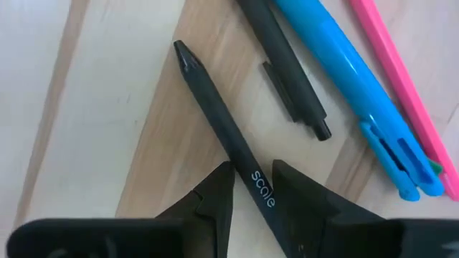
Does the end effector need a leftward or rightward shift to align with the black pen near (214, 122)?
Left.
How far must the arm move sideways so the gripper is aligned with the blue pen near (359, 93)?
3.9cm right.
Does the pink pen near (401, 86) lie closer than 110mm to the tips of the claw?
Yes.
